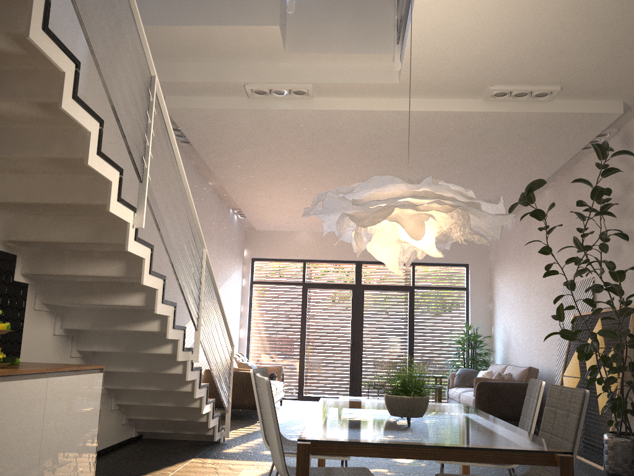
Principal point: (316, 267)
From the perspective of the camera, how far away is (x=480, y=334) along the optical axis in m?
11.1

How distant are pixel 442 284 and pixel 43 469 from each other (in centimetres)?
944

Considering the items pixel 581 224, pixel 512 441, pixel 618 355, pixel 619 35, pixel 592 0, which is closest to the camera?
pixel 512 441

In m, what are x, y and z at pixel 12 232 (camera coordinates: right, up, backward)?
(-1.90, 0.22, -3.42)

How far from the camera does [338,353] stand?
37.2 feet

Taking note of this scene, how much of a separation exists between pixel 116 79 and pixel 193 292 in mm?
1995

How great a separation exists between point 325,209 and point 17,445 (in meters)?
1.94

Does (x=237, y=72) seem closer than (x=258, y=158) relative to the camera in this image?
Yes

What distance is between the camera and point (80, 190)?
10.3 feet

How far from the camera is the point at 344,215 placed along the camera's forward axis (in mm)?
2862

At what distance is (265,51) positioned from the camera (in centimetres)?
506

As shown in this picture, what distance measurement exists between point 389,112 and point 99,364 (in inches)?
143

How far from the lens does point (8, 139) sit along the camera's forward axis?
288 cm

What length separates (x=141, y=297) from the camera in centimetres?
392

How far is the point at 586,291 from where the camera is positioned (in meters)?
5.13

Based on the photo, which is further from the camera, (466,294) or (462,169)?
(466,294)

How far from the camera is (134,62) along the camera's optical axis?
3.20m

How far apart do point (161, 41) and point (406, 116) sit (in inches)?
96.5

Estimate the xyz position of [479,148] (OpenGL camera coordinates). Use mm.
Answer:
(1889, 1390, -6371)

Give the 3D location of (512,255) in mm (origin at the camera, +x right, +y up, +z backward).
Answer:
(3504, 224, -9804)

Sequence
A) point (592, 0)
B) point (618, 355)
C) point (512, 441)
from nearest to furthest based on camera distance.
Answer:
point (512, 441), point (592, 0), point (618, 355)

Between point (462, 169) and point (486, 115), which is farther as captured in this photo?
point (462, 169)

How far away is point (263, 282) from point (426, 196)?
29.8 ft
